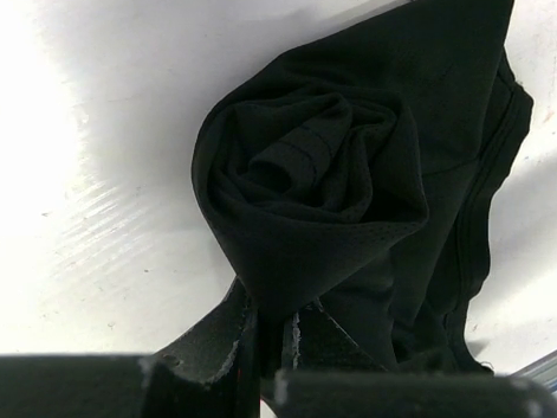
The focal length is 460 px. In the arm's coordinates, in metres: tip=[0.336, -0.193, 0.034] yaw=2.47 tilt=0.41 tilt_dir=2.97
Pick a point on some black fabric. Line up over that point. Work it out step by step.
Black fabric: at (350, 168)
Going straight down, the gripper lands at: (260, 231)
Gap right in the picture ≈ 0.021 m
Gap up in the picture ≈ 0.038 m
Picture right, in the arm's axes = (cos(yaw), sin(yaw)) = (cos(2.47), sin(2.47)) = (-0.783, 0.622)
Picture up, in the arm's axes = (-sin(yaw), cos(yaw)) = (-0.622, -0.783)
Move = gap right * picture right + gap up * picture up = 0.021 * (-0.783, 0.622) + 0.038 * (-0.622, -0.783) = (-0.040, -0.017) m
Target = tip + move = (0.336, -0.193) + (-0.040, -0.017) = (0.296, -0.210) m
Distance to move = sqrt((-0.040)^2 + (-0.017)^2) = 0.043 m
Lined up before the move (within 0.02 m)? 0.043 >= 0.02, so no
